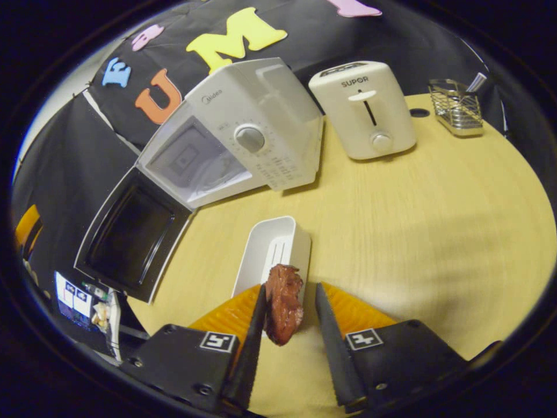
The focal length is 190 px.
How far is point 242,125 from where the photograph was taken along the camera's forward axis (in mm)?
206

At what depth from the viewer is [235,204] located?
403 mm

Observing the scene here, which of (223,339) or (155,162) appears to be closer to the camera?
(223,339)

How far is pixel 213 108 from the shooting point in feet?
0.618

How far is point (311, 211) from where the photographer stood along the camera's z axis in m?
0.266

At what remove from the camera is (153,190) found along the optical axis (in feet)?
1.361

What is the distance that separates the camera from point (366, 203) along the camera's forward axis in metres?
0.217

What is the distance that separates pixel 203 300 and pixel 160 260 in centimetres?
23.8

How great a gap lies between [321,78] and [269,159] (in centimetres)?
15.4

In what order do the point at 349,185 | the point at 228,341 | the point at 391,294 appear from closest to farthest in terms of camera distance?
the point at 228,341 < the point at 391,294 < the point at 349,185

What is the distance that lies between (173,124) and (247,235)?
0.845 feet

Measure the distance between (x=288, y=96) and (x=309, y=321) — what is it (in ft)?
1.186

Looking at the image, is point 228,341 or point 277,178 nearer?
point 228,341

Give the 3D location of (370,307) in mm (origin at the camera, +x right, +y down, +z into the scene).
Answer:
(59, 72, 93)

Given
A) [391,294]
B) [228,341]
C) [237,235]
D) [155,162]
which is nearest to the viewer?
[228,341]

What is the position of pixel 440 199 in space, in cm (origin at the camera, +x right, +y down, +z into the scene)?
(18.7, -1.4, 15.3)

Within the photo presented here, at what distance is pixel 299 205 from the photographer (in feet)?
0.941

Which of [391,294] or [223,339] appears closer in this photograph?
[223,339]

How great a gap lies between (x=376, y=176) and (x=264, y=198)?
0.208 metres

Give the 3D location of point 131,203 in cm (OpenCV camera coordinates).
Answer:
(-38.1, -1.9, 36.7)

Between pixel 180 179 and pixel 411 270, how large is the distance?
55.1 cm

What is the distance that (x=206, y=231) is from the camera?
0.404 meters

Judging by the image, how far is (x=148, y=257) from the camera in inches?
15.23
